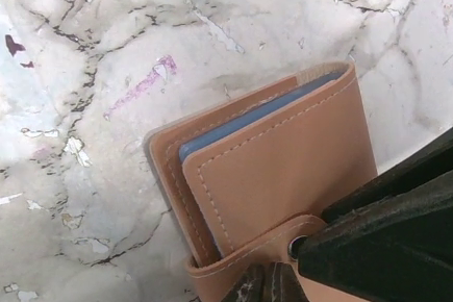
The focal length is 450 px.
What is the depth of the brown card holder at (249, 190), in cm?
14.8
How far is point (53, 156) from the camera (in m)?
0.120
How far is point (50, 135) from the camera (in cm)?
11.8
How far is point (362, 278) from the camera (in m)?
0.136
